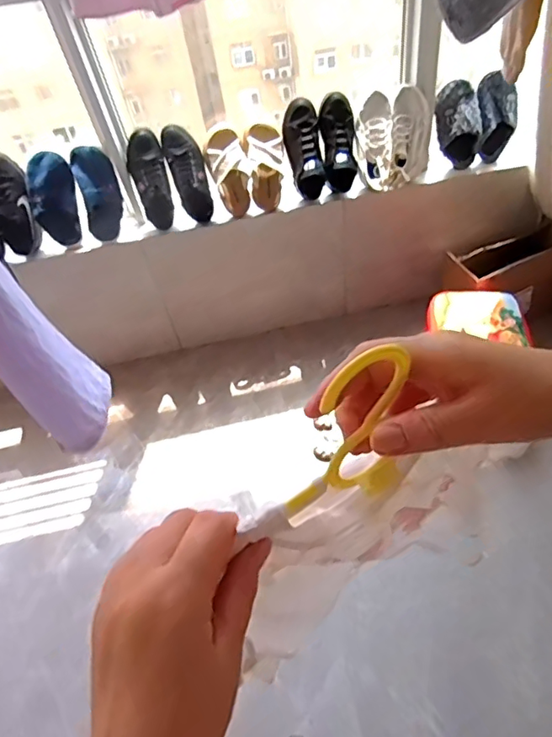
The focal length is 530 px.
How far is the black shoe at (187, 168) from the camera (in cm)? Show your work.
Edge pixels: (171, 124), (208, 224)
Actual span across the view ≈ 29.0 cm
Span in pixels = √((208 − 171)² + (224 − 124)²) = 107 px
Distance = focal length × actual span ÷ span in pixels = 530 × 29.0 ÷ 107 = 143.6 cm
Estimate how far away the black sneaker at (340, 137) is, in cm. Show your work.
Edge pixels: (332, 92), (344, 194)
Actual span across the view ≈ 28.5 cm
Span in pixels = √((344 − 332)² + (194 − 92)²) = 103 px
Distance = focal length × actual span ÷ span in pixels = 530 × 28.5 ÷ 103 = 146.7 cm
